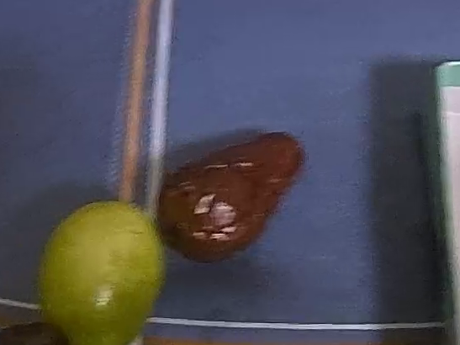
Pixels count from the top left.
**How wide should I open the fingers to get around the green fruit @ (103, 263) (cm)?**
4.2 cm

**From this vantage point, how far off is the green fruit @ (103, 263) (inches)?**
5.8 in

